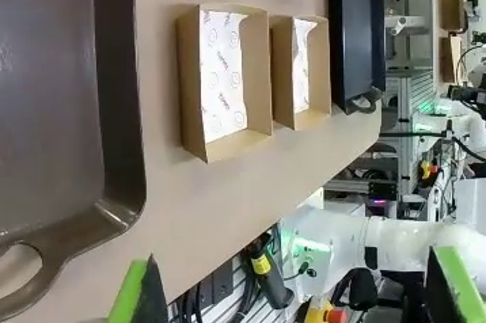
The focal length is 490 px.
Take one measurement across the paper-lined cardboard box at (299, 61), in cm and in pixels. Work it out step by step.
Real span ≈ 15.0 cm
Endpoints: (298, 18), (303, 128)
Apparent span = √((303 - 298)² + (128 - 18)²) = 110 px
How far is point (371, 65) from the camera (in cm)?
102.6
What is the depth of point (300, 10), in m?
0.693
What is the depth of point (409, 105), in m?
2.398
